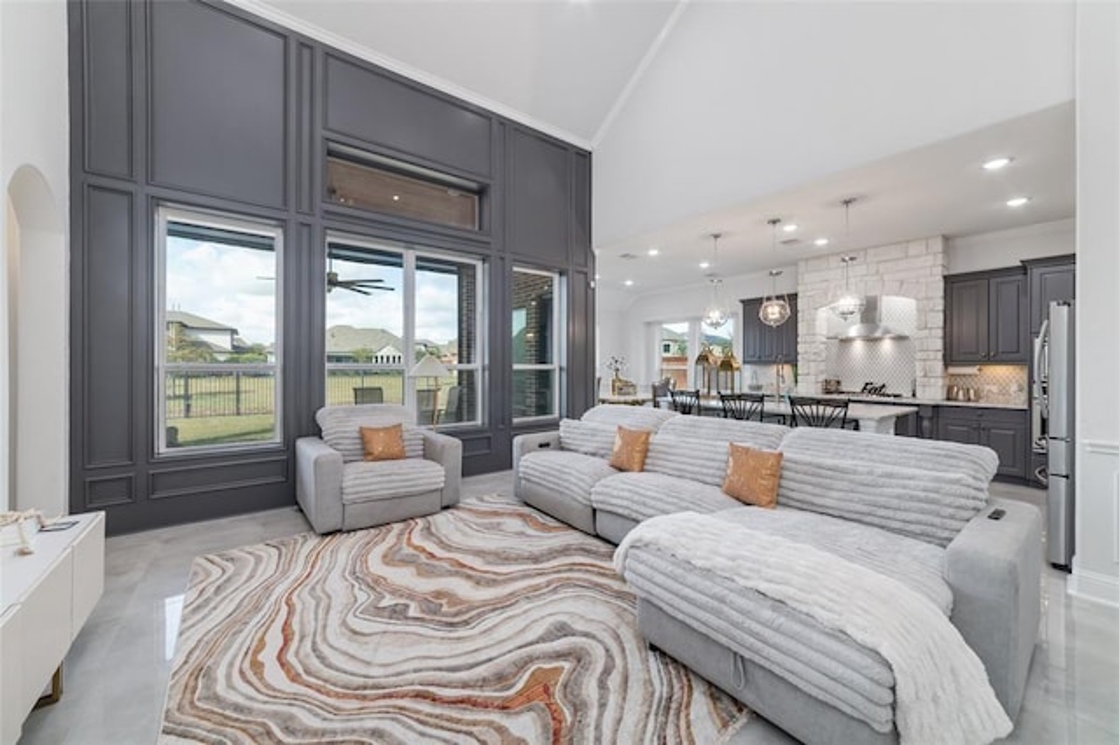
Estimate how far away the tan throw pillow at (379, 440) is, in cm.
397.6
